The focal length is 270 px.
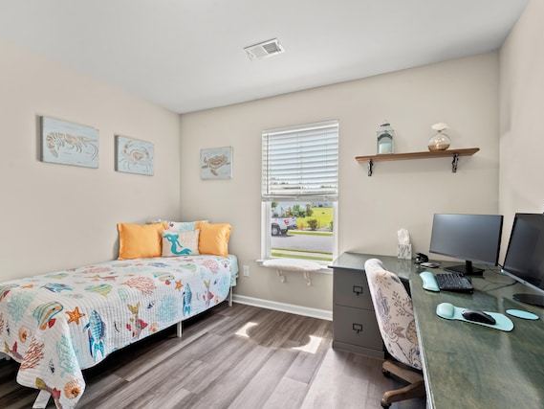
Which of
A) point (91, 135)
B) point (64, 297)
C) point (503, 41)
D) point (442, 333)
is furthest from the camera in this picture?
point (91, 135)

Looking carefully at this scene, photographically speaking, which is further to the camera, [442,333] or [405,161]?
[405,161]

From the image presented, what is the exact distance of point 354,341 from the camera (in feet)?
7.69

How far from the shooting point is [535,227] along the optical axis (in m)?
1.48

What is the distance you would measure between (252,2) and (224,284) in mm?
2664

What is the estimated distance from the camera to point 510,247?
167 cm

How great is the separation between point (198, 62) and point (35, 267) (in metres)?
2.37

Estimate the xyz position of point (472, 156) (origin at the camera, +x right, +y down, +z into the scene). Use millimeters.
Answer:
(1753, -419, 2459)

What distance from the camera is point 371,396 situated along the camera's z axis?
1817 millimetres

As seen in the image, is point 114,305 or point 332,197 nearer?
point 114,305

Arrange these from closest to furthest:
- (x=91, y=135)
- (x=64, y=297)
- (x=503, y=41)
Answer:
(x=64, y=297), (x=503, y=41), (x=91, y=135)

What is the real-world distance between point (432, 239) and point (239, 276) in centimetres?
223

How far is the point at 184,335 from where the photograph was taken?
8.60ft

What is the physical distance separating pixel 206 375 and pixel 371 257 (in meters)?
1.79

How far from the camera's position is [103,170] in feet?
9.55

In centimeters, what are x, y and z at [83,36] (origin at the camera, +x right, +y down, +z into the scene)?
(-150, -133, 209)

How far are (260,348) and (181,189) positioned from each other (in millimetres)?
2491

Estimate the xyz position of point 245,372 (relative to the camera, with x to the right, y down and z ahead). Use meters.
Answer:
(-0.21, 1.28, 2.06)

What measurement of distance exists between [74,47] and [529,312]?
11.6 feet

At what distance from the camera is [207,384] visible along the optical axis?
191 cm

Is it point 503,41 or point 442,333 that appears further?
point 503,41

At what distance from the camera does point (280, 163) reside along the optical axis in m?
3.31

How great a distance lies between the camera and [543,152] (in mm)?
1681
